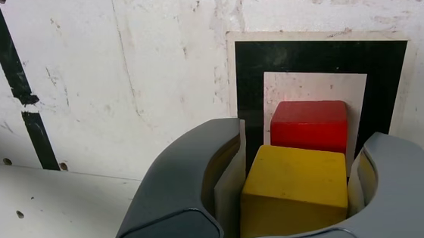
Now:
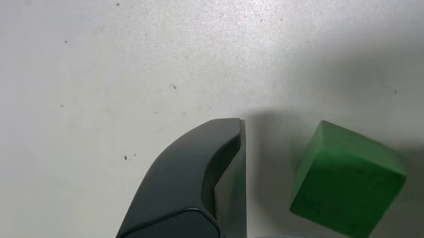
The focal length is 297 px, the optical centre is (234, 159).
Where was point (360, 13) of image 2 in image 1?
out of view
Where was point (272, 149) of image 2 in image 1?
out of view
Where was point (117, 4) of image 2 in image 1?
out of view
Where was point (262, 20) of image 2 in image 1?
out of view
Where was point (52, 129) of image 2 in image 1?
out of view
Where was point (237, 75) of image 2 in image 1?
out of view
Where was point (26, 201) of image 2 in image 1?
out of view
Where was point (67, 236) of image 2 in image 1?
out of view
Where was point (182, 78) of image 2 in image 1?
out of view
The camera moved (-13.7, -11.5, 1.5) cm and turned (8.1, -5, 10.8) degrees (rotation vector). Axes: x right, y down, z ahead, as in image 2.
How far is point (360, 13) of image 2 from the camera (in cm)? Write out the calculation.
In image 1: out of view, so can't triangulate
Depth ~ 13.6 cm
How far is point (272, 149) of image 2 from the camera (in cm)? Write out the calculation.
In image 1: out of view, so can't triangulate
Depth ~ 17.3 cm
